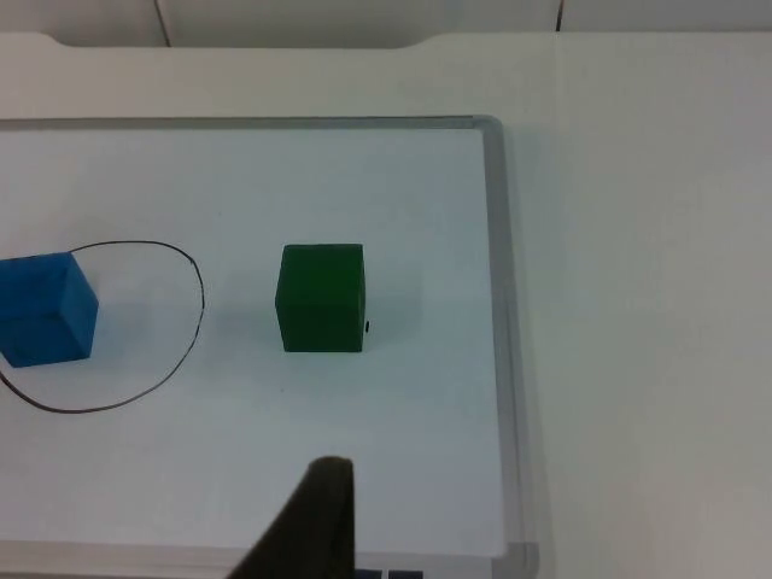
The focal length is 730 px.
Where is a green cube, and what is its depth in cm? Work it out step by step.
Position in the image: (322, 298)
Edge pixels: (320, 244), (320, 351)
Apparent span = 351 - 244 = 107 px
Physical span ≈ 6.6 cm
Depth = focal length * physical span / apparent span = 730 * 6.6 / 107 = 45.0 cm
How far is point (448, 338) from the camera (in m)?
0.463
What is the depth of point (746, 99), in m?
0.609
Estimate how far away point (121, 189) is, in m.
0.574
